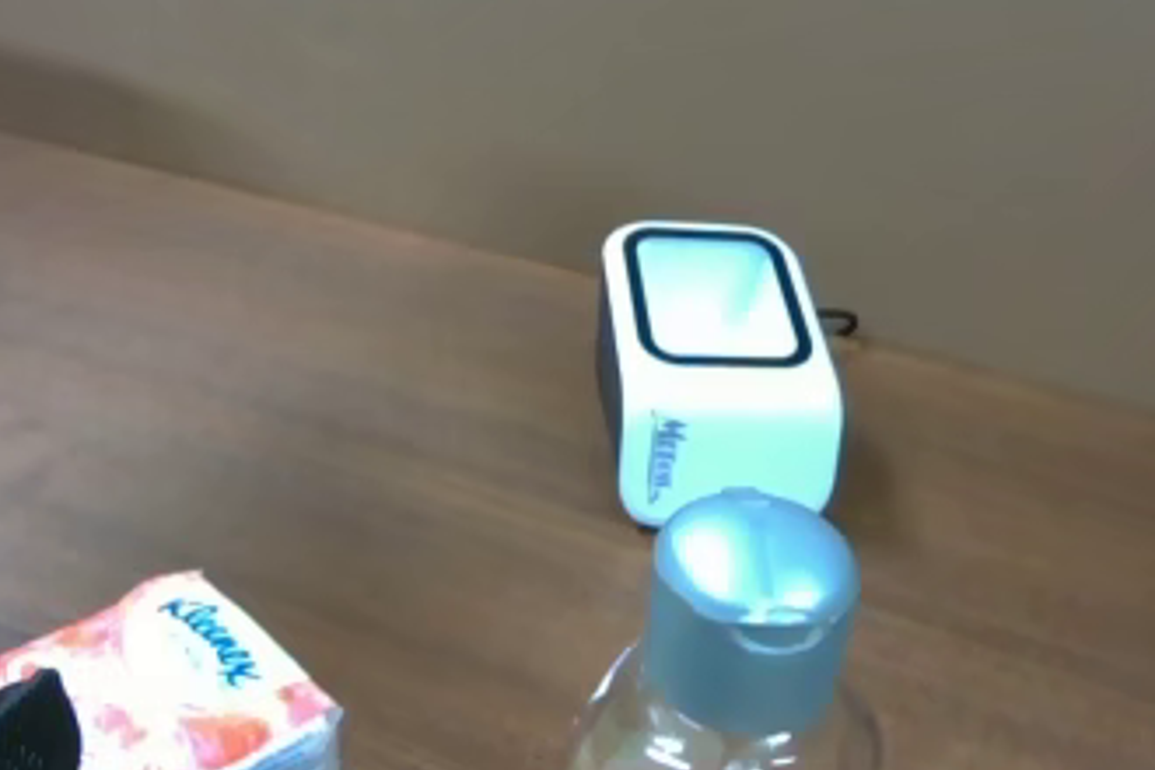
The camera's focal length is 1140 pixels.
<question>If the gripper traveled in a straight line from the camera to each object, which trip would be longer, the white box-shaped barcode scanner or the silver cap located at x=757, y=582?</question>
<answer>the white box-shaped barcode scanner</answer>
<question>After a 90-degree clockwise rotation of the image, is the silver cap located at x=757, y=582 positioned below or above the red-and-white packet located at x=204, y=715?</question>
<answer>below</answer>
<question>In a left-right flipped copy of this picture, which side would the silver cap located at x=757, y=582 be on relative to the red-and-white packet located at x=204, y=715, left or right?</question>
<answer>left</answer>
